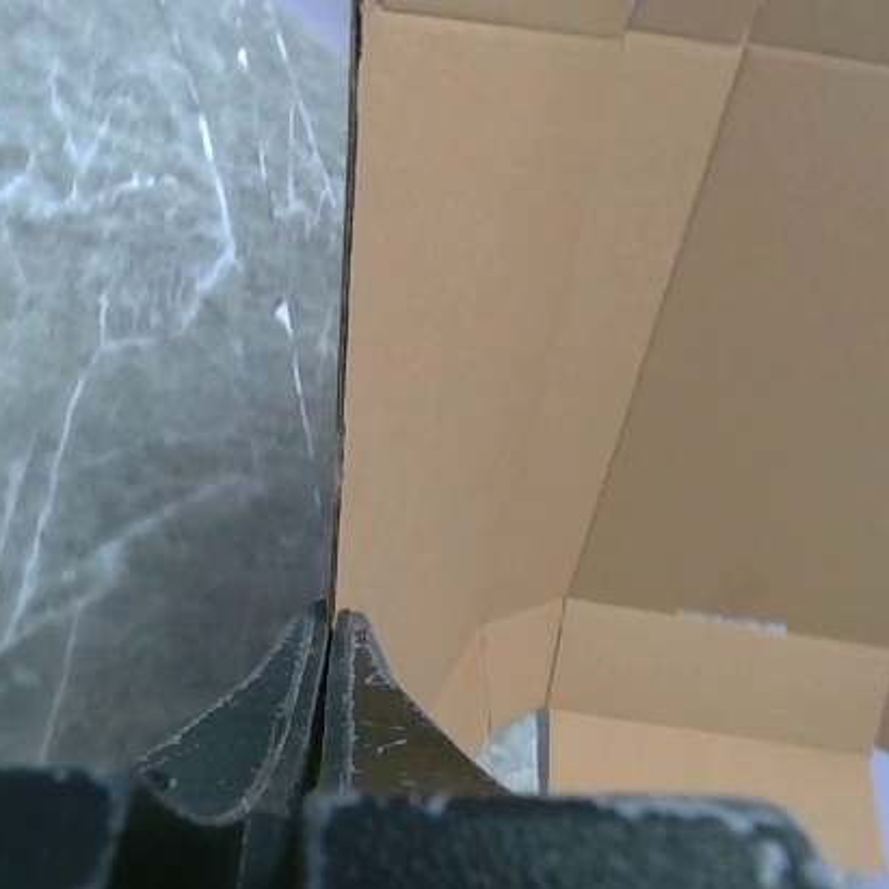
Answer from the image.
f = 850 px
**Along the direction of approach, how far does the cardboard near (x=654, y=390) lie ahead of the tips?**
155 millimetres

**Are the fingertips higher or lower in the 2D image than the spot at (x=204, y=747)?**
Higher

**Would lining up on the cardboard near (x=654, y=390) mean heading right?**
Yes

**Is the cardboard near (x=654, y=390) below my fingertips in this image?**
No

